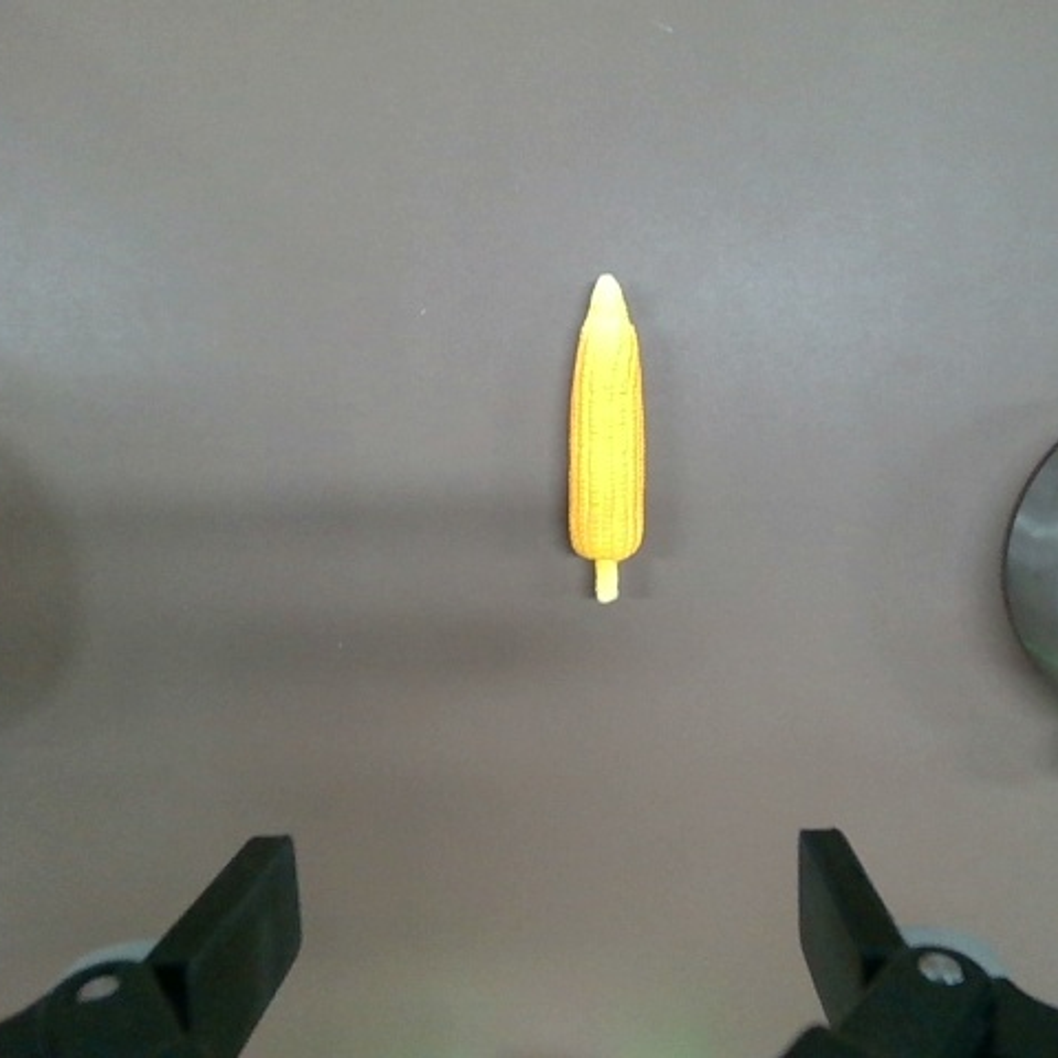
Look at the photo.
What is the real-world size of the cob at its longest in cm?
~21 cm.
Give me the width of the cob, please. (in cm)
~5 cm.
